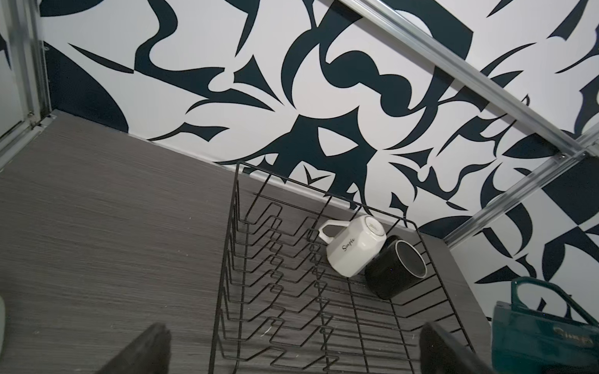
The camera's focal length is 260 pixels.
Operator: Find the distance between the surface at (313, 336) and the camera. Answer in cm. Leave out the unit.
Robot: 44.8
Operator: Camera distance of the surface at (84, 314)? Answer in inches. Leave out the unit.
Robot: 12.5
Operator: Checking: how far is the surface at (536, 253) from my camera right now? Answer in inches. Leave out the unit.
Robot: 29.2
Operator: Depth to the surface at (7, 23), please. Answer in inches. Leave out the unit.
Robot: 15.6
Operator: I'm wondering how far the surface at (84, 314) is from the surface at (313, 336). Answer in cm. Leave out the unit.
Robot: 33.9
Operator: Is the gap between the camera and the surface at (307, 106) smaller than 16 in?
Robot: No
